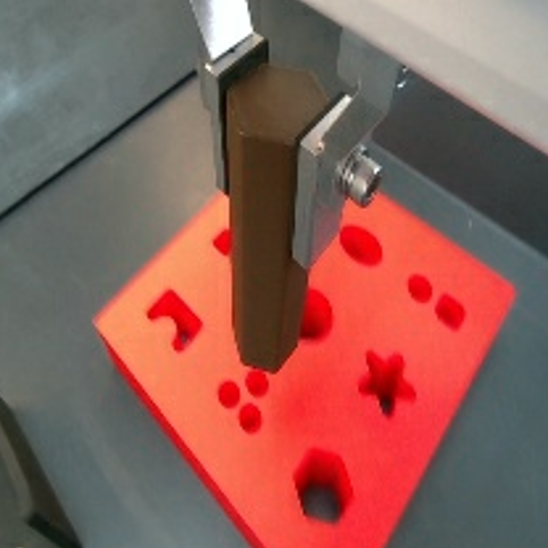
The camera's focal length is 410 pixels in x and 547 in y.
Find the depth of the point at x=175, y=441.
around 29.9 cm

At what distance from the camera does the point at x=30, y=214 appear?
around 43.1 cm

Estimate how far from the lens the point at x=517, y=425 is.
around 31.6 cm

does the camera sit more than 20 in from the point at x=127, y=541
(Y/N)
N

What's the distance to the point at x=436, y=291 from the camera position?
around 31.6 cm

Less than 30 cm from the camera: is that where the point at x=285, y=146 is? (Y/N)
Y

